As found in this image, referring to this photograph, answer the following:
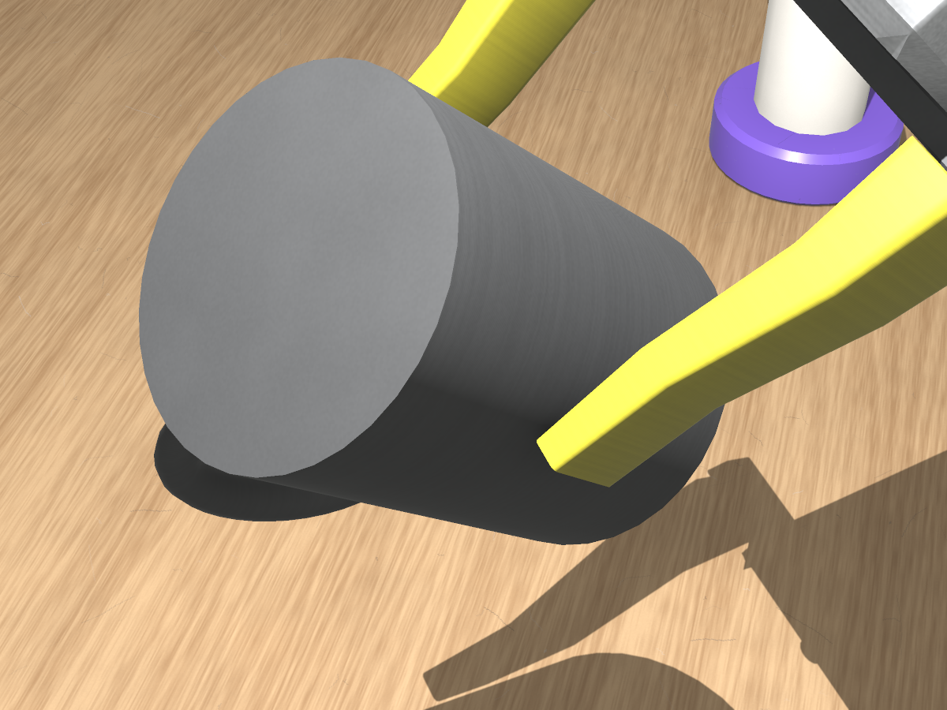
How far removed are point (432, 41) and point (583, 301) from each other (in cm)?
71.2

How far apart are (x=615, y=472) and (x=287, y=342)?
65 mm

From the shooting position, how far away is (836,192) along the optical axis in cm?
80.6

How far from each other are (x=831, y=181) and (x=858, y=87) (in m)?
0.053

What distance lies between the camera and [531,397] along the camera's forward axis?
253mm

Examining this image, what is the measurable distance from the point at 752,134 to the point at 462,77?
540mm

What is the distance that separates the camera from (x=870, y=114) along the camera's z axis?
2.687 ft

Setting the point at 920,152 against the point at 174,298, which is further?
the point at 174,298

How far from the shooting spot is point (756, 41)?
0.941 meters

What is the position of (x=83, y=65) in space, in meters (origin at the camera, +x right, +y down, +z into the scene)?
(-0.249, -0.185, 0.923)

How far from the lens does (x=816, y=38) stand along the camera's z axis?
76.4 centimetres

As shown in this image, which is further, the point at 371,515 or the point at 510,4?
the point at 371,515

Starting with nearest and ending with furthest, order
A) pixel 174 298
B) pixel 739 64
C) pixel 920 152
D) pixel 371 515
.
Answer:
pixel 920 152
pixel 174 298
pixel 371 515
pixel 739 64

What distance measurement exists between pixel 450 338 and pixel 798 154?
0.599m

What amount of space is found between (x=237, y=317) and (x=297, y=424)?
27 mm

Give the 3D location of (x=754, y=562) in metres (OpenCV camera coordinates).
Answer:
(0.123, 0.091, 0.632)

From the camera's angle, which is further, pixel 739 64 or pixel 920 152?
pixel 739 64

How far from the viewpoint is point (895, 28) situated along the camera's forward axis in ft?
0.705

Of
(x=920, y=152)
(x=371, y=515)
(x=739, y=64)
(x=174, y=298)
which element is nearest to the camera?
(x=920, y=152)

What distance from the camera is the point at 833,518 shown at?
0.650 m

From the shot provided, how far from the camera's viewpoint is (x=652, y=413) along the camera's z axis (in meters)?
0.252

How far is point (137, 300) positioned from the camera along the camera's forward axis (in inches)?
29.86

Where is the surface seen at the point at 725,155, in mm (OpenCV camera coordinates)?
(144, -114, 824)
